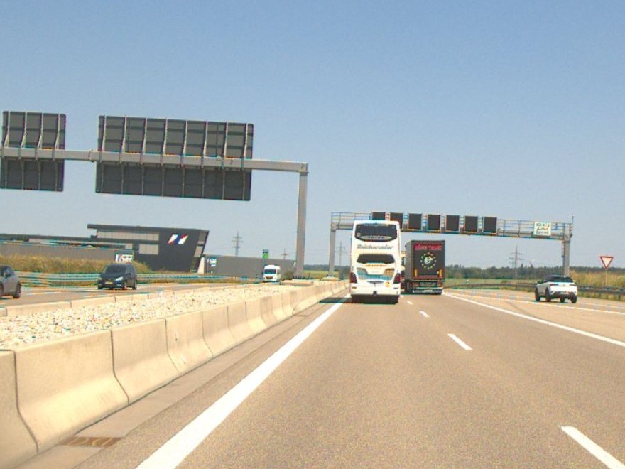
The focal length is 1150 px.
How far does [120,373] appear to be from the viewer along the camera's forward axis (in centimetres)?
1319

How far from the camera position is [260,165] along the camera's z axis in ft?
214

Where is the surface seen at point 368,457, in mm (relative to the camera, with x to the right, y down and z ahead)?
(479, 1801, 9660)

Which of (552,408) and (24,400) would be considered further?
(552,408)

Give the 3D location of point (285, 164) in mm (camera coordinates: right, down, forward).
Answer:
(-1464, -3761, 65111)

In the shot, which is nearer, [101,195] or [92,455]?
[92,455]

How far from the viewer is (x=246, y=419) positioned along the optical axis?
12.1 metres

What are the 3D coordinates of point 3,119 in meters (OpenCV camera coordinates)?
(-17.54, -6.21, 66.74)

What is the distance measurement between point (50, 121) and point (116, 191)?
5299 mm

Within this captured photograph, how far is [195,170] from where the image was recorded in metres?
66.0

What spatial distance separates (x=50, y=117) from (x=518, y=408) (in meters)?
56.6

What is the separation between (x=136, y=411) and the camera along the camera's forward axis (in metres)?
12.8

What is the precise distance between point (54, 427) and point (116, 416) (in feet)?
7.18

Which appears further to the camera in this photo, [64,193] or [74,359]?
[64,193]

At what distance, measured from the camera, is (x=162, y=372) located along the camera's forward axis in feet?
51.0

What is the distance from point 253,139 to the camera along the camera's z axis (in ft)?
217

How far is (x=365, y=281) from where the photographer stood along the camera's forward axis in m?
55.8

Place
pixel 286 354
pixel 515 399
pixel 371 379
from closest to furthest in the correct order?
1. pixel 515 399
2. pixel 371 379
3. pixel 286 354

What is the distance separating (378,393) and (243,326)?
11.2 m

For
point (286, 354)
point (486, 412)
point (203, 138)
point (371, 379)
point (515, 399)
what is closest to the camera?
point (486, 412)

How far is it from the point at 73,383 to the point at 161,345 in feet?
15.6

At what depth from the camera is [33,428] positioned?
9.64m

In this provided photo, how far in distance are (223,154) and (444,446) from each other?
56488 mm
